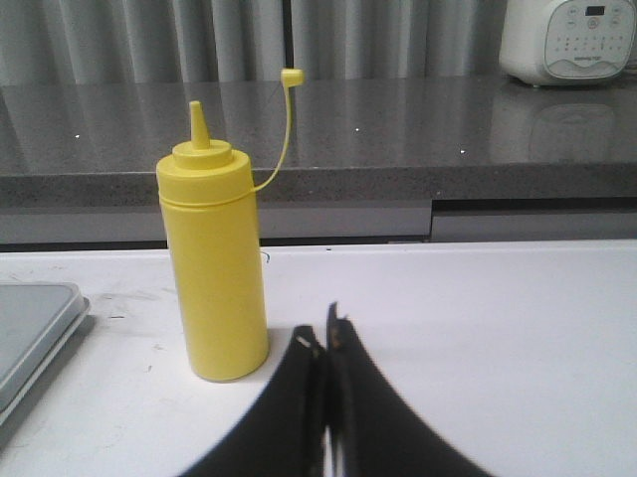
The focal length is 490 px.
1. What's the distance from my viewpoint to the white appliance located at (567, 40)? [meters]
0.808
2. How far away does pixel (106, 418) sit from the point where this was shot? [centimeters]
33.9
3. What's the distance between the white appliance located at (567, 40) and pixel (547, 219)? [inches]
16.5
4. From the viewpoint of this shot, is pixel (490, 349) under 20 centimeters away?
No
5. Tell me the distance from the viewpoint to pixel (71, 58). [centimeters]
108.3
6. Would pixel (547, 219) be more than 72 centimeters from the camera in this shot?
No
